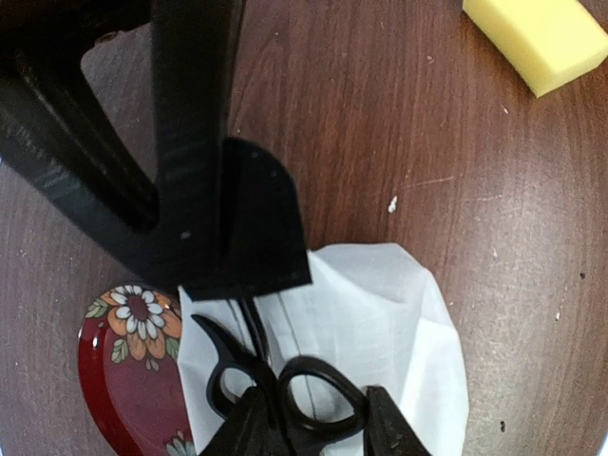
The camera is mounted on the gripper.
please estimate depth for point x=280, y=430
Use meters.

0.083 m

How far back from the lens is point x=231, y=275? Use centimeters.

6.9 cm

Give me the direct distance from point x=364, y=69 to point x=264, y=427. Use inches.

7.7 in

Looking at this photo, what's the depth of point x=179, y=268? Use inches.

2.4 in

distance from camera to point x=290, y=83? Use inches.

7.6 in

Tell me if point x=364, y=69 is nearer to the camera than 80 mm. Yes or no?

no

